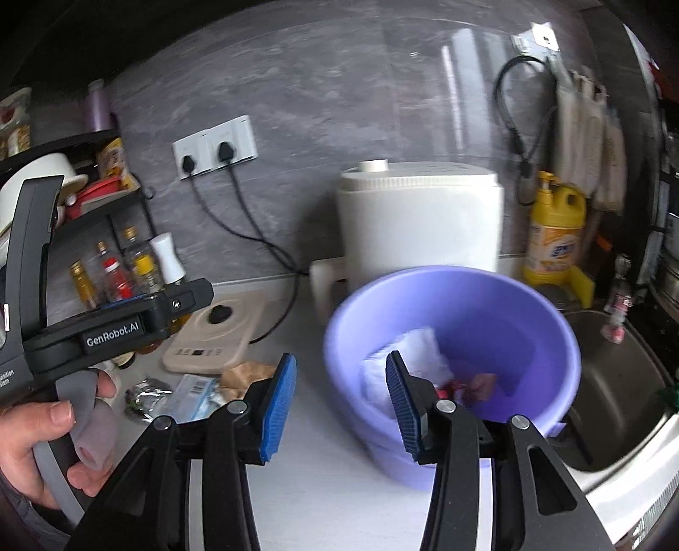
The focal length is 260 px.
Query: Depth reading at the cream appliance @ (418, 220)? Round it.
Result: That's 24 centimetres.
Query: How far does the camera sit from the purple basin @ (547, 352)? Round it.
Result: Roughly 16 centimetres.
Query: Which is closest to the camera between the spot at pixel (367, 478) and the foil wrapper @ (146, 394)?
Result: The spot at pixel (367, 478) is nearer the lens.
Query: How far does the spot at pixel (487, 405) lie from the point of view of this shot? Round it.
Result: 23 centimetres.
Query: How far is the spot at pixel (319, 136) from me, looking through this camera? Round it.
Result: The depth is 40 centimetres.
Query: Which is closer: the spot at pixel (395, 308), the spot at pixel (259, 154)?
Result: The spot at pixel (395, 308) is closest.
